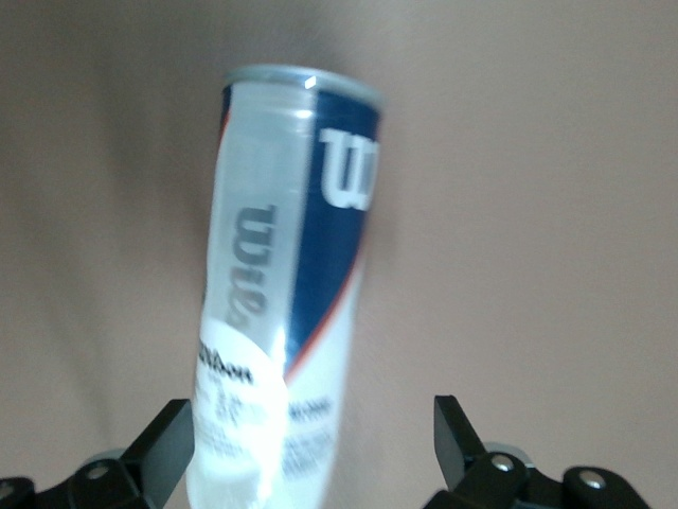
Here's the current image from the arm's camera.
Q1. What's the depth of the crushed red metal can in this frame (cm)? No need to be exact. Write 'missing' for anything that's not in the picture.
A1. missing

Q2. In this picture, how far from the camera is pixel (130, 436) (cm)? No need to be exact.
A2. Relative to the camera, pixel (130, 436) sits at a depth of 24 cm.

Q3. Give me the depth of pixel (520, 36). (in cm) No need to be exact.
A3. Looking through the camera, pixel (520, 36) is about 24 cm away.

